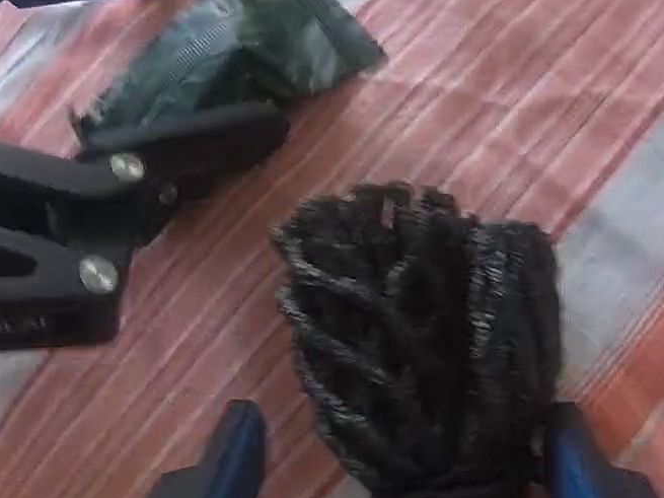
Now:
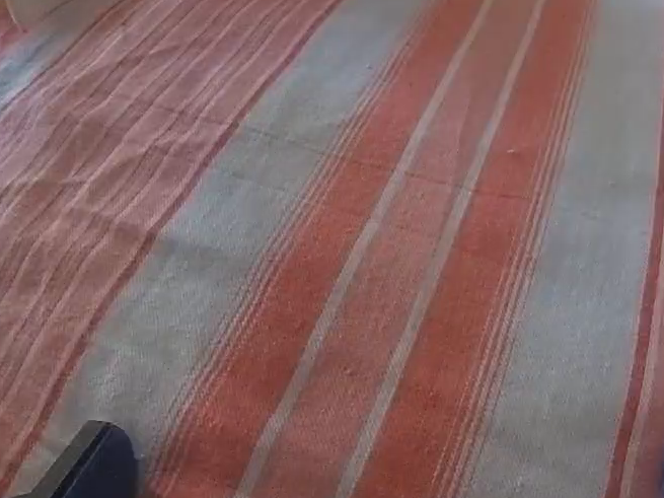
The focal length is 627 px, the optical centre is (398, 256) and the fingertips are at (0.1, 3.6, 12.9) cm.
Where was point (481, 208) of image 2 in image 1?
out of view
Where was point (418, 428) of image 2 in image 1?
out of view
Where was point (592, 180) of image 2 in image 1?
out of view
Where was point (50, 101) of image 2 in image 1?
out of view
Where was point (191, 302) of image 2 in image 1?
[607, 290]
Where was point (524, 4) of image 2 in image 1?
out of view
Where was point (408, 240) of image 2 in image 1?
out of view
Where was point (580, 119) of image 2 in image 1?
out of view
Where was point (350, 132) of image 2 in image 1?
out of view
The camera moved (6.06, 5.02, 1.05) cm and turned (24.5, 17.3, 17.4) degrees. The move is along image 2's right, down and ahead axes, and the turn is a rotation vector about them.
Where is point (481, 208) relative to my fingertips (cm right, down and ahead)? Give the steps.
In image 1: out of view, so can't triangulate
Estimated depth: about 14.4 cm
Right of the camera = (x - centre x) * depth / focal length = (481 - 398) * 14.4 / 627 = 1.9 cm
Down from the camera = (y - centre y) * depth / focal length = (208 - 256) * 14.4 / 627 = -1.1 cm
From the fingertips = (right, down, depth) - fingertips = (1.9, -1.1, 14.4) - (0.1, 3.6, 12.9) = (1.8, -4.7, 1.5) cm
Between the fingers? no
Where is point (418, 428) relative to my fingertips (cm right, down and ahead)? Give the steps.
In image 1: out of view, so can't triangulate
Estimated depth: about 11.3 cm
Right of the camera = (x - centre x) * depth / focal length = (418 - 398) * 11.3 / 627 = 0.4 cm
Down from the camera = (y - centre y) * depth / focal length = (428 - 256) * 11.3 / 627 = 3.1 cm
From the fingertips = (right, down, depth) - fingertips = (0.4, 3.1, 11.3) - (0.1, 3.6, 12.9) = (0.3, -0.5, -1.6) cm
Between the fingers? yes
